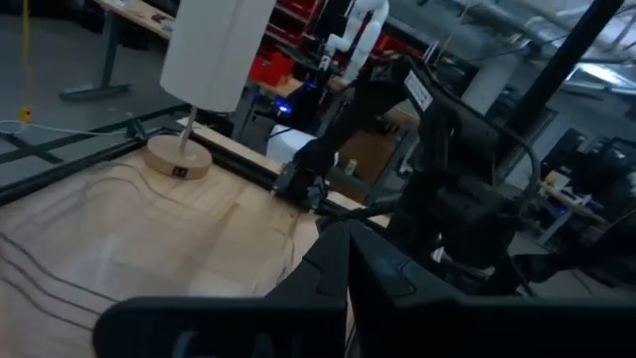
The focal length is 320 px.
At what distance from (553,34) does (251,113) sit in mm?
3776

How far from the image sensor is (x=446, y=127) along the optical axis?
353 millimetres

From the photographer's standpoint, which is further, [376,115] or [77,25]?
[77,25]

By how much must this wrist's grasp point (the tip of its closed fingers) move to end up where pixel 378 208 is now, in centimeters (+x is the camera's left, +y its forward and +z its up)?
(-13.6, 70.9, -4.7)

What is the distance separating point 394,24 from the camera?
4130mm

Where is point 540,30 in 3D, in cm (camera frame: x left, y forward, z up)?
(-269.1, 389.7, 185.9)

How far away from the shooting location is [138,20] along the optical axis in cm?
206.4

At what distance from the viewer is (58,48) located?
114.95 inches

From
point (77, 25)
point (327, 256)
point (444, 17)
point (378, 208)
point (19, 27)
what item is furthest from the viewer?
point (444, 17)

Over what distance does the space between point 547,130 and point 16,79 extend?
18.491 ft

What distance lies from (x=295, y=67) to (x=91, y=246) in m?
2.582

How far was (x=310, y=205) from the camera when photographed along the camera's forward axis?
2.633ft

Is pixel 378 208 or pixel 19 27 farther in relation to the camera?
pixel 19 27

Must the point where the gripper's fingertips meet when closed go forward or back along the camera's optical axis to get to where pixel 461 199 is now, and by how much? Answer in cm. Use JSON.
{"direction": "forward", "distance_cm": 21.5}

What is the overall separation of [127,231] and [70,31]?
4.074 meters

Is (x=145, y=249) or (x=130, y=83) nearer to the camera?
(x=145, y=249)

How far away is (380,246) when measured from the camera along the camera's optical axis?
8.4 centimetres

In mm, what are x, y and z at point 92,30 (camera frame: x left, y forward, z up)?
(2556, 3575, 1706)

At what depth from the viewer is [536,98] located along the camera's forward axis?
2.187ft

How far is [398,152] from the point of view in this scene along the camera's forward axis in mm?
2558

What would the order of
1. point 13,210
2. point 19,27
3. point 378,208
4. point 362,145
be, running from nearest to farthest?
point 13,210 < point 378,208 < point 362,145 < point 19,27

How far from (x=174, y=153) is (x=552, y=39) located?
15.930 ft

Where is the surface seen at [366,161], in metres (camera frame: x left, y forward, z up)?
(-0.365, 2.573, 0.164)

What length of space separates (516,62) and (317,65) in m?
3.018

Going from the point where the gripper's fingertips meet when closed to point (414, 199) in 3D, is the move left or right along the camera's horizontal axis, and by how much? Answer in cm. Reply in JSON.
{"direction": "right", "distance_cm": 9.9}

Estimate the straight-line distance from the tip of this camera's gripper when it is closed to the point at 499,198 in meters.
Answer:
0.253

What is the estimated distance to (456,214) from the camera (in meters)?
0.316
